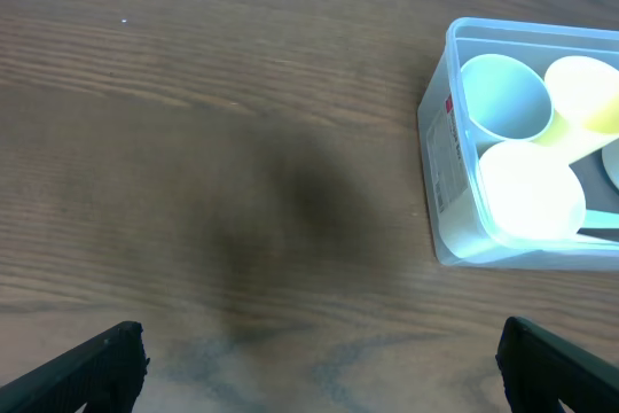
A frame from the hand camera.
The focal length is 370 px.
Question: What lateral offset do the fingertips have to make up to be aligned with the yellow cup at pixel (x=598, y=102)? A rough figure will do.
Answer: right: 23 cm

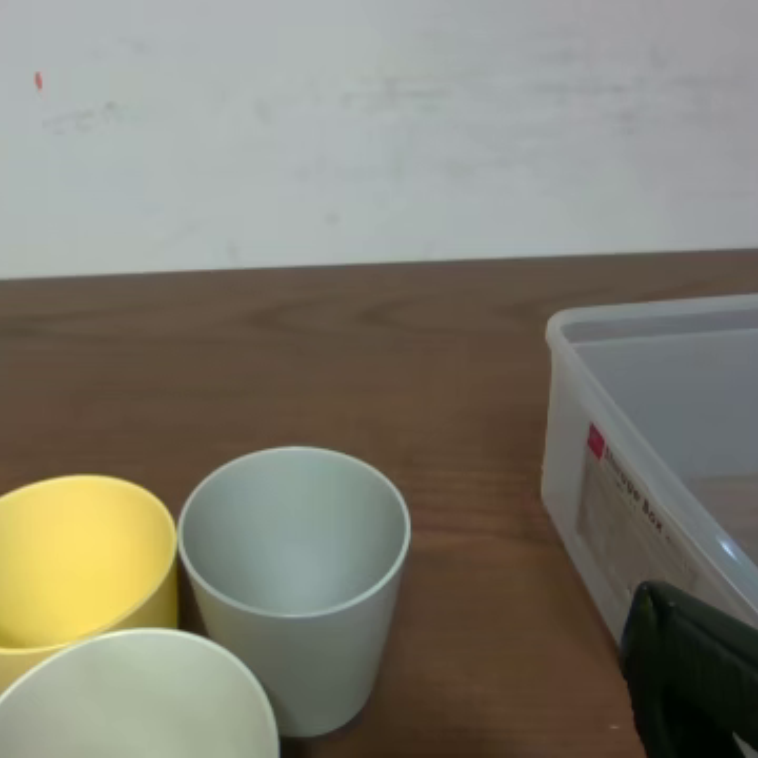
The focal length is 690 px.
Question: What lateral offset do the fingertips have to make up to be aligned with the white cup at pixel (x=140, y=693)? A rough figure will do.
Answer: left: 4 cm

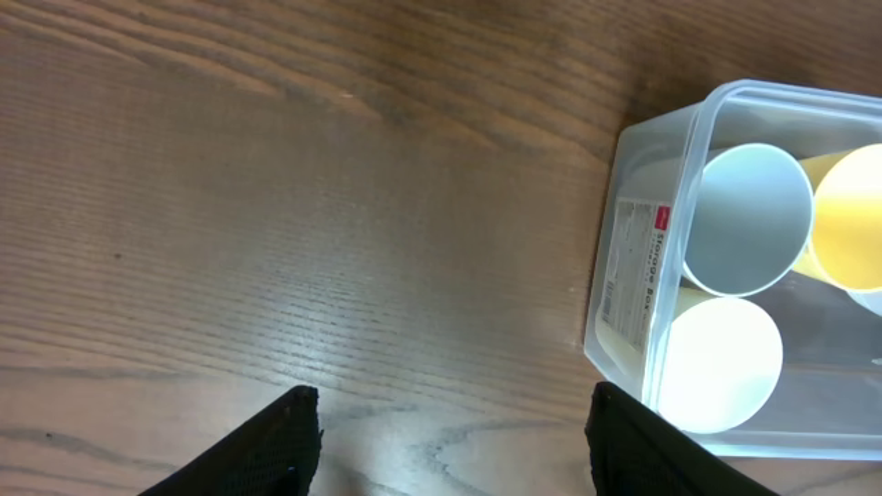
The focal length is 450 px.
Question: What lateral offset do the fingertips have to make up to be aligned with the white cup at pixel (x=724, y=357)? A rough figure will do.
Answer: right: 15 cm

